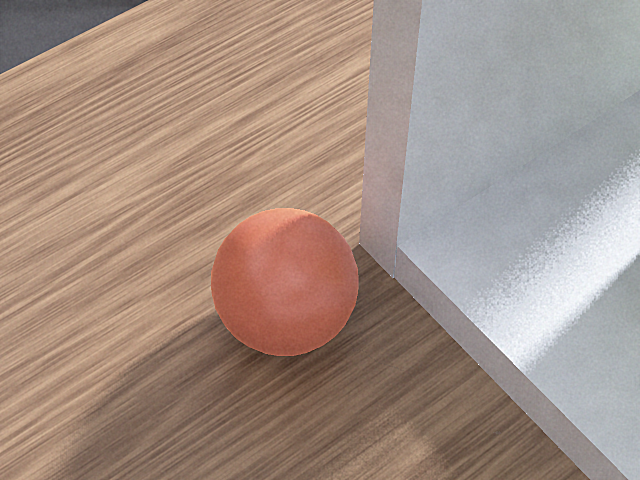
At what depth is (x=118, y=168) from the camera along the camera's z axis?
35.9cm

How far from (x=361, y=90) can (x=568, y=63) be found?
0.277 feet

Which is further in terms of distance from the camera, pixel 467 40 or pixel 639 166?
pixel 639 166

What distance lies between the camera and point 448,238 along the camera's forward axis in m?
0.324

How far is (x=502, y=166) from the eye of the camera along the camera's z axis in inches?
13.05

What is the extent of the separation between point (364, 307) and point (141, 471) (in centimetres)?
7.8

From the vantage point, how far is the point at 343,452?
0.303 meters

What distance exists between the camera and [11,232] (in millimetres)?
344

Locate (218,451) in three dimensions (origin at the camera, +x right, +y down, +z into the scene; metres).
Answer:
(-0.027, 0.056, 0.303)

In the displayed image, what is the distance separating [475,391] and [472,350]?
0.037 feet

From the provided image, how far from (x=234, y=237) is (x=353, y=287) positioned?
0.034m

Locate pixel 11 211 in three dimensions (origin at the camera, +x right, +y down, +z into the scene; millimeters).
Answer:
(-93, -9, 349)

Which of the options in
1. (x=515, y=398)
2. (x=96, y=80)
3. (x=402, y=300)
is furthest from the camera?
(x=96, y=80)

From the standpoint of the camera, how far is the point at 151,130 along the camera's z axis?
0.368 m

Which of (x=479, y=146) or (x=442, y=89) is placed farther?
(x=479, y=146)

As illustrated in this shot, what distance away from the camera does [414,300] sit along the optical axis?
1.086 feet

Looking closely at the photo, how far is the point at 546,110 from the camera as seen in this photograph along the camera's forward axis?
32.5 cm

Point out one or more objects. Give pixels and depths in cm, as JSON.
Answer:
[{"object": "ball", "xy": [284, 282], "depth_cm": 29.0}]
